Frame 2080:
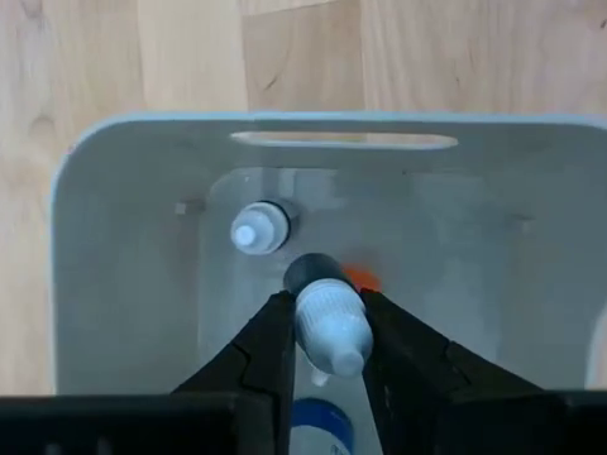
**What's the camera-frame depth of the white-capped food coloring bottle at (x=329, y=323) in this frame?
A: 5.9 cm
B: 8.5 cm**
B: 8.5 cm

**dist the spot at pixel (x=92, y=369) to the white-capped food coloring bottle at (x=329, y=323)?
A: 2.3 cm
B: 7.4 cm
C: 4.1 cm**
B: 7.4 cm

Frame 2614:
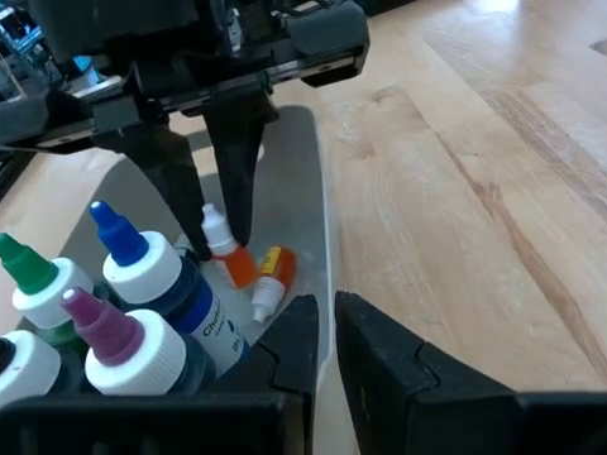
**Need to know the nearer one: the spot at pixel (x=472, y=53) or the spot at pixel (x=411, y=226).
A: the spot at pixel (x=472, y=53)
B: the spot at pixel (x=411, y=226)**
B: the spot at pixel (x=411, y=226)

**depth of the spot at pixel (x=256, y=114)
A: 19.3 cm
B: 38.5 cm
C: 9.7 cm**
A: 19.3 cm

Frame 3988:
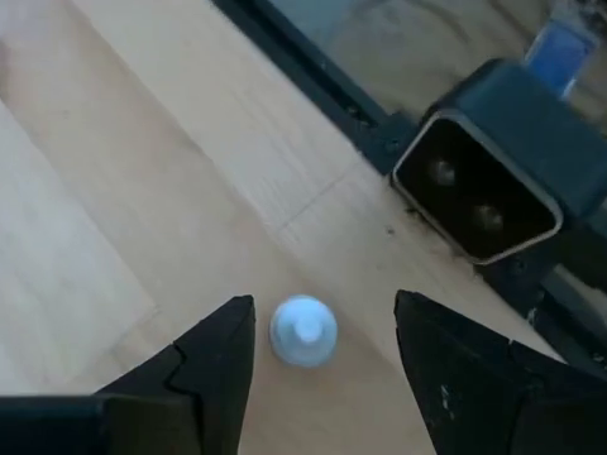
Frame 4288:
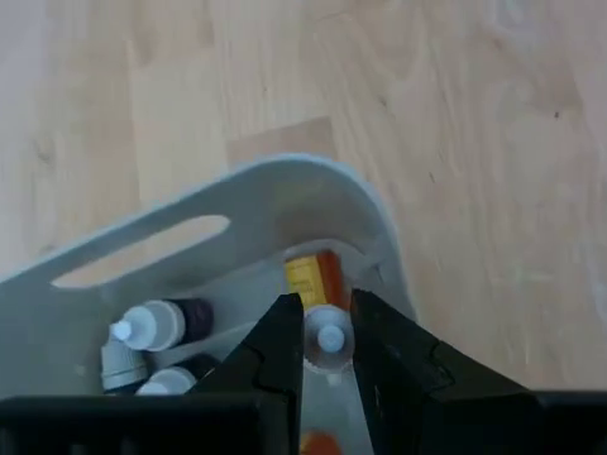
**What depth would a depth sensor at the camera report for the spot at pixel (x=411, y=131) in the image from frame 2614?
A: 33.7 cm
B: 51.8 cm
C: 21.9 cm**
A: 33.7 cm

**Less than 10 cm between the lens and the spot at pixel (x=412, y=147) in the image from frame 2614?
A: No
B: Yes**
A: No

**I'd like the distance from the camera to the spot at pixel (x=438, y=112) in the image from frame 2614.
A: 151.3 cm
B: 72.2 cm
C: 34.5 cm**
C: 34.5 cm

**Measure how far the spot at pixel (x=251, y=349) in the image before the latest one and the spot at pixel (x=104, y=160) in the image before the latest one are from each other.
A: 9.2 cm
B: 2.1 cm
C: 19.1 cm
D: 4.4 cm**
A: 9.2 cm

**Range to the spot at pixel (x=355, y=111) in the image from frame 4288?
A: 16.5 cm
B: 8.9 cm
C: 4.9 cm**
A: 16.5 cm

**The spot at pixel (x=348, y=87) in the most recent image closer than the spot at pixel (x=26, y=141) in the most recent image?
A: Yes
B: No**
A: Yes

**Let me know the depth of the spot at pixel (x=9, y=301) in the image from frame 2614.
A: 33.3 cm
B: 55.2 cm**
A: 33.3 cm

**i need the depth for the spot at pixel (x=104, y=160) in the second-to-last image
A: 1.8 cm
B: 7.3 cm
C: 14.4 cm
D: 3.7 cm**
C: 14.4 cm

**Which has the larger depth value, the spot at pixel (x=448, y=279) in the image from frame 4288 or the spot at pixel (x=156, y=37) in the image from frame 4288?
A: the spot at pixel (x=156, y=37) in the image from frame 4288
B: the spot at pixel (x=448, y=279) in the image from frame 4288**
A: the spot at pixel (x=156, y=37) in the image from frame 4288

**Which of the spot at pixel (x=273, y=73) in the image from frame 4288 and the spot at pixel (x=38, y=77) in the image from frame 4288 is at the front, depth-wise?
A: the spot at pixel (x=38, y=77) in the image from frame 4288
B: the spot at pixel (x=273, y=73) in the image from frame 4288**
B: the spot at pixel (x=273, y=73) in the image from frame 4288

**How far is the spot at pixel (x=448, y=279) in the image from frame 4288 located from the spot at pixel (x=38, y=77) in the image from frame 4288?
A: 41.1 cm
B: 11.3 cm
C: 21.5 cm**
C: 21.5 cm

